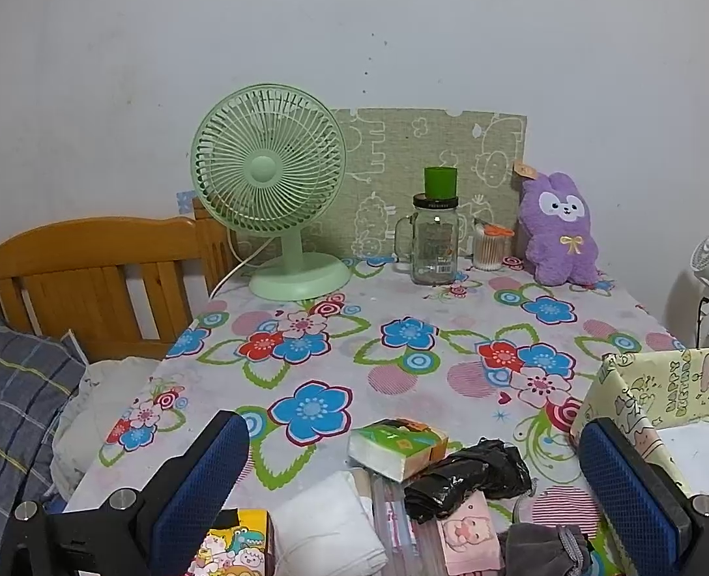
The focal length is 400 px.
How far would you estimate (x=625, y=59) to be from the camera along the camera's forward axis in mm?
567

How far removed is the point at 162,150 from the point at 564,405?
2.643 ft

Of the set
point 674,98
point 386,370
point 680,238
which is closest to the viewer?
point 386,370

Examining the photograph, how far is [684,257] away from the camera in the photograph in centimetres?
71.4

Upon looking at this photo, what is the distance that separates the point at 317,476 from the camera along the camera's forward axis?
1.003ft

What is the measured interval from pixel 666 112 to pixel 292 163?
2.494 feet

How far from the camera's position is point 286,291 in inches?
24.53

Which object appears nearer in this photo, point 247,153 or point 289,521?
point 289,521

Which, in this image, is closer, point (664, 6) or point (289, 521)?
point (289, 521)

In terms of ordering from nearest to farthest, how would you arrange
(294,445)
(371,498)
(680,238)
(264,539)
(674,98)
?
(264,539), (371,498), (294,445), (674,98), (680,238)

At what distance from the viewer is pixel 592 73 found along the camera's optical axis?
59.2 centimetres

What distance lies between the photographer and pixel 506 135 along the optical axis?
0.665m

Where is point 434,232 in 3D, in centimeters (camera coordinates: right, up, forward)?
(12.3, 8.6, 60.7)

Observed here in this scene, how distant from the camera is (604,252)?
73.4 centimetres

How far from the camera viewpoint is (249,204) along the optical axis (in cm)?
51.9

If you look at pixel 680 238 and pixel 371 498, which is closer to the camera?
pixel 371 498

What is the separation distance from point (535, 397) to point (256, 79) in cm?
68.1

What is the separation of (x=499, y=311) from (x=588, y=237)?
240 mm

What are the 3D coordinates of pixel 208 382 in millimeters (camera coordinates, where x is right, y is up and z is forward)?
(-170, -105, 431)

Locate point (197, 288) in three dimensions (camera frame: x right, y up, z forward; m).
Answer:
(-0.338, 0.001, 0.817)

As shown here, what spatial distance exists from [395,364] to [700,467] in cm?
34.4

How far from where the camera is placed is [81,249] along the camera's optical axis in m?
0.766

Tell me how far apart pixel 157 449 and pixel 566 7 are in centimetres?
92.6
